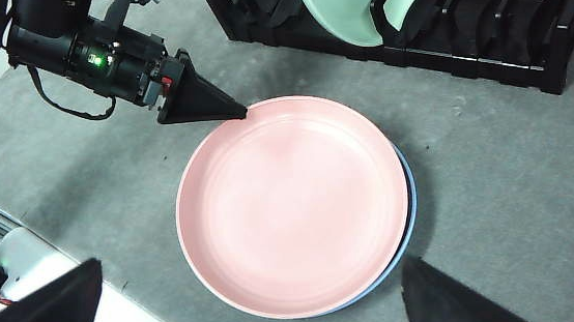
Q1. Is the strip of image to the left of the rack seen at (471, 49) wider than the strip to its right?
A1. yes

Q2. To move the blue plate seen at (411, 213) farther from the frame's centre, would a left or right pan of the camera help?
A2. left

